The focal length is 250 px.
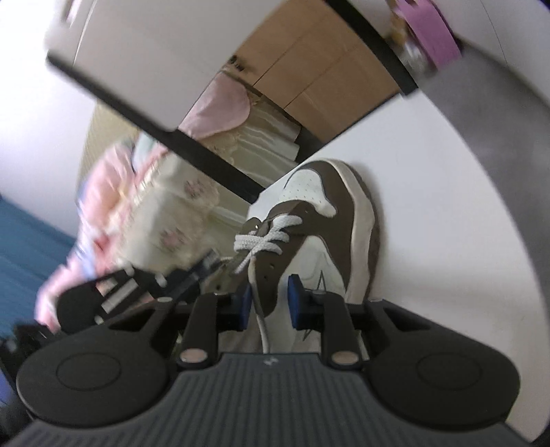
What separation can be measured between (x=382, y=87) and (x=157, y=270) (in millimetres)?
905

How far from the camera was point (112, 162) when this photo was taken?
36.95 inches

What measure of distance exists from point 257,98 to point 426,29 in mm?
759

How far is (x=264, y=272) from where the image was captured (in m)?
0.16

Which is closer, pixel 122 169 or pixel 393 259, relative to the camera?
pixel 393 259

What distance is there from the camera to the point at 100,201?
35.30 inches

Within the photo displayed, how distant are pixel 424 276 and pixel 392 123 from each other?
0.19 metres

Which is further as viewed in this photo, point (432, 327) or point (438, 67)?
point (438, 67)

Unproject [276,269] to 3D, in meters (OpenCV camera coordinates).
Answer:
(0.005, 0.030, 0.162)

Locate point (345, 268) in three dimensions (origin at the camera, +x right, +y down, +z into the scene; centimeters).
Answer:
(6.0, 3.6, 19.1)

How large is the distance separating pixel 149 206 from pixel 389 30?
127.8 cm

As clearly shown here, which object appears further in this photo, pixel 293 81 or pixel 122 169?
pixel 122 169

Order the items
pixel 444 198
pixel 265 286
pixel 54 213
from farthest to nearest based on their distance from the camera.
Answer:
pixel 54 213
pixel 444 198
pixel 265 286

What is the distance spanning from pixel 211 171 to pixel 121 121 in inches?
46.37

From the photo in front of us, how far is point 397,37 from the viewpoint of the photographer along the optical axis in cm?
67.9

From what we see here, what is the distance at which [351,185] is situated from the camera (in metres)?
0.23

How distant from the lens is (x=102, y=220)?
2.939ft

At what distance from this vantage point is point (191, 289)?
18.3 cm

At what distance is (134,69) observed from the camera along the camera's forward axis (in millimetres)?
286

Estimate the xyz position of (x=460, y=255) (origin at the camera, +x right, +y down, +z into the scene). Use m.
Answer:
(0.141, 0.025, 0.149)

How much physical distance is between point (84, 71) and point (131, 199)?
444mm

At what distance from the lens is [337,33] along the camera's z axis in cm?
62.9

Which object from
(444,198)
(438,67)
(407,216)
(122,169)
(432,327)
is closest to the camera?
(432,327)
